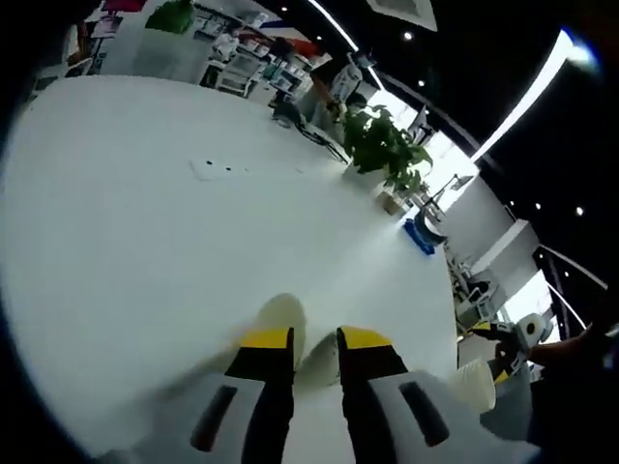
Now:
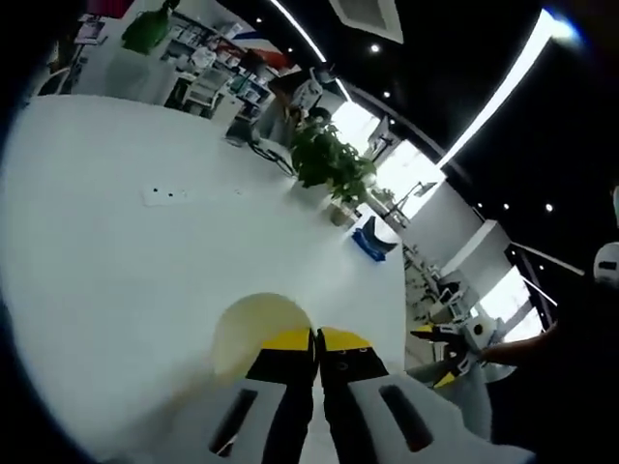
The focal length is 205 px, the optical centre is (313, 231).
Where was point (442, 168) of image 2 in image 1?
[476, 162]
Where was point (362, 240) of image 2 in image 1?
[413, 231]
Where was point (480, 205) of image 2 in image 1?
[512, 203]
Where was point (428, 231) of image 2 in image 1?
[461, 226]
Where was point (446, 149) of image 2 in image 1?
[480, 143]
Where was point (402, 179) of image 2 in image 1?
[439, 171]
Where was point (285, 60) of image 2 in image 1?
[315, 48]
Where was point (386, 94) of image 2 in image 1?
[420, 83]
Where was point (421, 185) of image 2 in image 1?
[457, 178]
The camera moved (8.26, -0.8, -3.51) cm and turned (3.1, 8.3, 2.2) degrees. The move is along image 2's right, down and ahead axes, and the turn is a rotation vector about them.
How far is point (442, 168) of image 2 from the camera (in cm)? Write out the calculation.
In image 1: (476, 162)
Lens distortion: too large to triangulate
Depth by eye ≈ 483.4 cm
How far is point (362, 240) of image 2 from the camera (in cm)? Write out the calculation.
In image 1: (413, 231)
Lens distortion: too large to triangulate
Depth by eye ≈ 82.0 cm
